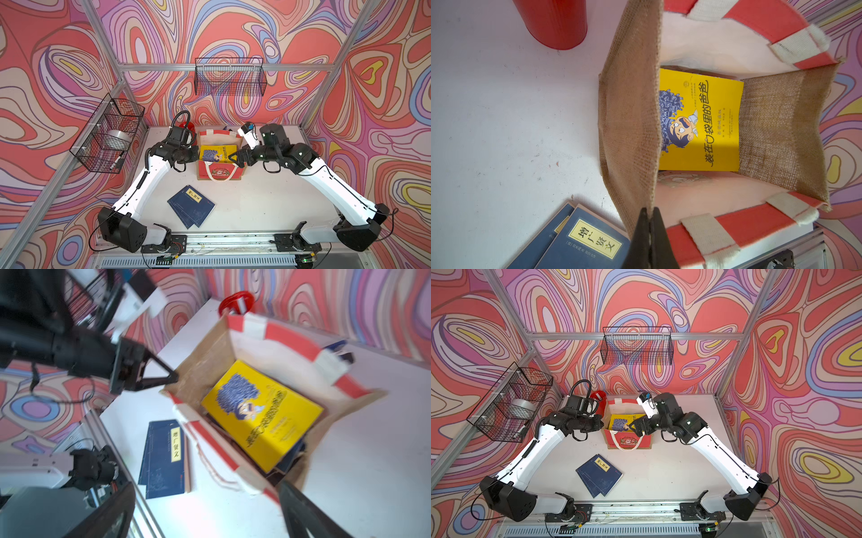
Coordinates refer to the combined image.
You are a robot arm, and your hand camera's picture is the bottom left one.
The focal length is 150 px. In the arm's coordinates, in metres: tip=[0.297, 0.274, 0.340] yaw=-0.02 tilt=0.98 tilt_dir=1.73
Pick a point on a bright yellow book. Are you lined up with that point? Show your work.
Bright yellow book: at (263, 413)
Where the gripper would land, going straight down: (242, 490)
Error right in the image: about 0.062 m
Error up in the image: about 0.131 m
Image right, in the arm's axes = (cos(yaw), sin(yaw)) = (cos(-0.02), sin(-0.02)) = (1.000, -0.020)
Image up, in the arm's axes = (-sin(yaw), cos(yaw)) = (0.020, 1.000)
Move = error right * image right + error up * image up = 0.062 * (1.000, -0.020) + 0.131 * (0.020, 1.000) = (0.065, 0.130) m
New position = tip + move = (0.297, 0.274) + (0.065, 0.130) = (0.362, 0.404) m
Length of the move = sqrt(0.065^2 + 0.130^2) = 0.145 m
Lined up (within 0.02 m)? 0.145 >= 0.02, so no
